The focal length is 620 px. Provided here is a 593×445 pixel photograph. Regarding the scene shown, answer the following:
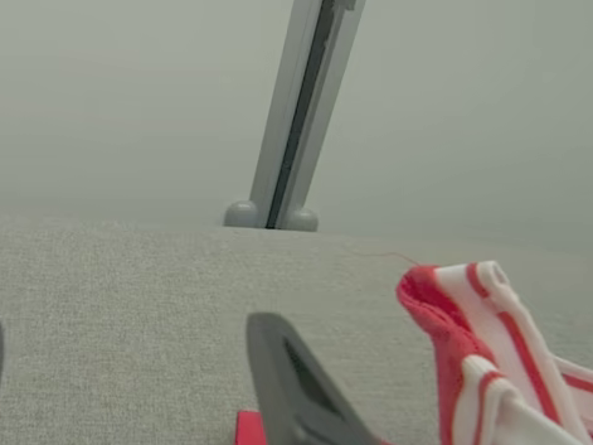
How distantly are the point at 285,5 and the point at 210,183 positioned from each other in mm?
212

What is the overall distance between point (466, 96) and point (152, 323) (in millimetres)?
572

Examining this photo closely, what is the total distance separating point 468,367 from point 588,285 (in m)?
0.34

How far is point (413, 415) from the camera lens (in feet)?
0.93

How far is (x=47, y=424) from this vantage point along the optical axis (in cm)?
22.6

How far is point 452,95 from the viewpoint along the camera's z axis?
2.538 ft

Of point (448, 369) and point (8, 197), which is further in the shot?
point (8, 197)

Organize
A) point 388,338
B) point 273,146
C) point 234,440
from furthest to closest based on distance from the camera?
point 273,146 > point 388,338 > point 234,440

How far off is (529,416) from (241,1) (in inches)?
23.47

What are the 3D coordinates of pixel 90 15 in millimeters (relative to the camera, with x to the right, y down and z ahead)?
(-212, -218, 635)

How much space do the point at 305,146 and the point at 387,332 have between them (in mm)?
450

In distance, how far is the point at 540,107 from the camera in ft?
2.64

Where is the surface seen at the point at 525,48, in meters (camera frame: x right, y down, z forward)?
(0.243, -0.187, 0.767)

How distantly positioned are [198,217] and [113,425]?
54.9cm

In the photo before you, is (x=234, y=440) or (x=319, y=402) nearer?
(x=319, y=402)

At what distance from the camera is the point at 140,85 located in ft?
2.24

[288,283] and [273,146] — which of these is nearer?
[288,283]

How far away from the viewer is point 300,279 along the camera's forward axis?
1.252 ft

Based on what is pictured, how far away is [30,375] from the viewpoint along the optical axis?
248mm

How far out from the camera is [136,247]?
1.248ft

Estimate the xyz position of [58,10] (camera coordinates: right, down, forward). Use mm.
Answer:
(-243, -222, 623)

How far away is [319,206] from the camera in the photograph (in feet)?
2.64

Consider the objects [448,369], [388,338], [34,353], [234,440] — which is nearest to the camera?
[448,369]
